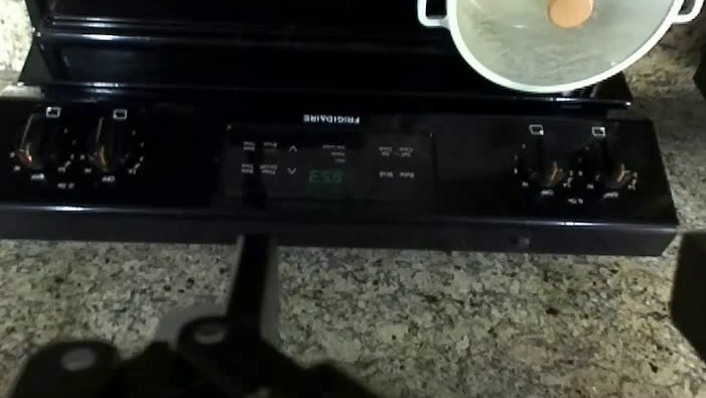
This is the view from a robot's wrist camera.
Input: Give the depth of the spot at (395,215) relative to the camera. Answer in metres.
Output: From the lens, the spot at (395,215) is about 0.792 meters away.
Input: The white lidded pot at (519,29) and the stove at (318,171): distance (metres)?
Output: Taking depth into account, the white lidded pot at (519,29) and the stove at (318,171) are 0.272 meters apart.
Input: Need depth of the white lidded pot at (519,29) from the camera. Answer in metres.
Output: The distance between the lens and the white lidded pot at (519,29) is 0.818 meters.
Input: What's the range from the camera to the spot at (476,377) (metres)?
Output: The distance between the lens and the spot at (476,377) is 0.753 meters.
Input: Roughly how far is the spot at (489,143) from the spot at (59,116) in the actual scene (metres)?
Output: The estimated distance from the spot at (59,116) to the spot at (489,143) is 0.484 meters.
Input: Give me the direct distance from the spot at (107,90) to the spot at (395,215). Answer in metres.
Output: distance from the spot at (107,90) to the spot at (395,215) is roughly 0.370 meters
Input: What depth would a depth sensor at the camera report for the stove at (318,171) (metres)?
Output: From the lens, the stove at (318,171) is about 0.818 meters away.
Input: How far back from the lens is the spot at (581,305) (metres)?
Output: The depth at the spot at (581,305) is 0.823 meters.
